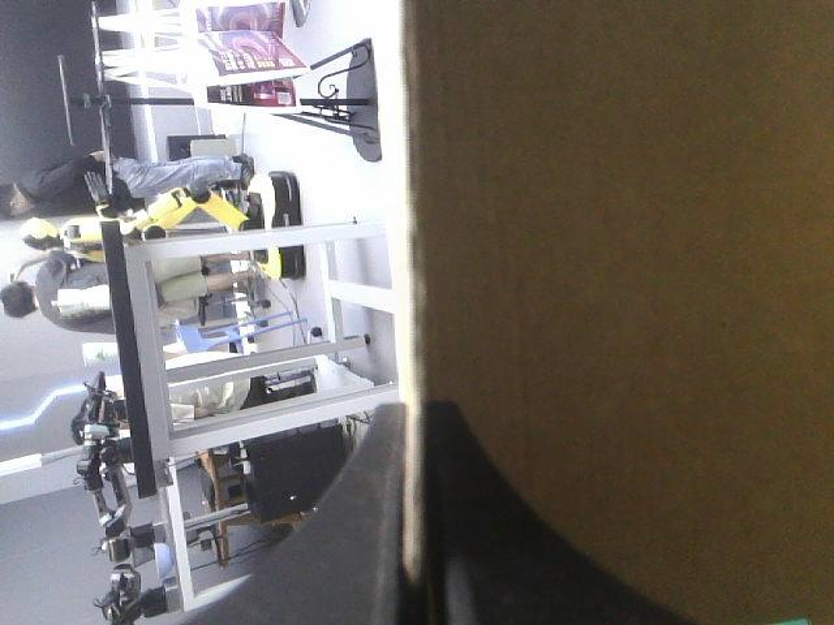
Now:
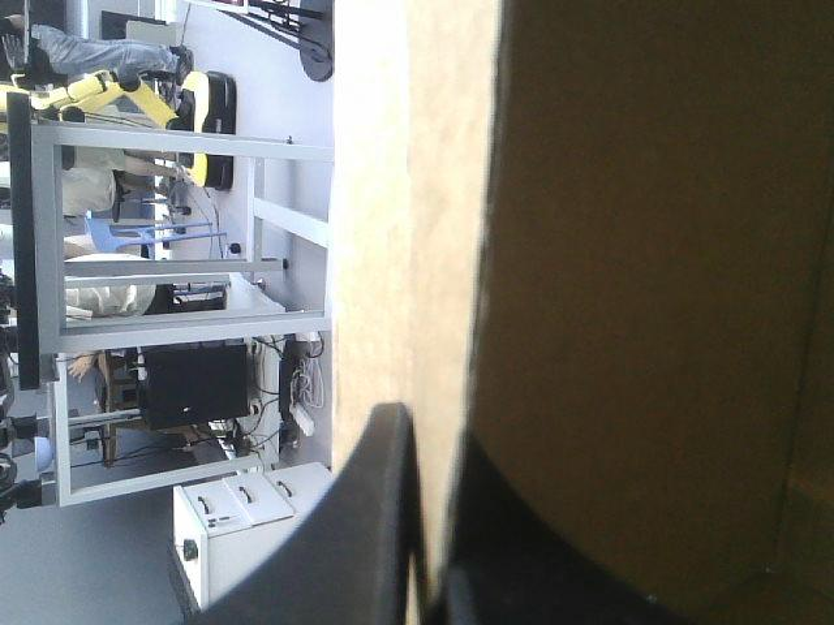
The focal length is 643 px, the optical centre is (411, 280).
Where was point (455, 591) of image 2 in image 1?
on the gripper
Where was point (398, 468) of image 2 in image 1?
on the gripper
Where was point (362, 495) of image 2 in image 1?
on the gripper
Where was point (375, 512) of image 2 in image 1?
on the gripper
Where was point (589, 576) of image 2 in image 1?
on the gripper
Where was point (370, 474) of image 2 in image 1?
on the gripper
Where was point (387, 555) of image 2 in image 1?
on the gripper
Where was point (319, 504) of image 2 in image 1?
on the gripper
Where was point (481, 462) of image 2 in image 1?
on the gripper
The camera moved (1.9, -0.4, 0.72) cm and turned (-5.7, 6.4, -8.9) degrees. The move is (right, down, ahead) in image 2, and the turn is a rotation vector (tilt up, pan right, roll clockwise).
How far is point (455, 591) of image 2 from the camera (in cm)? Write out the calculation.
In image 1: it moves with the camera, so can't triangulate
Estimated depth ≈ 6.4 cm
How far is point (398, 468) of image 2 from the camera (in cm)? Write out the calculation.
In image 1: it moves with the camera, so can't triangulate
Estimated depth ≈ 9.2 cm
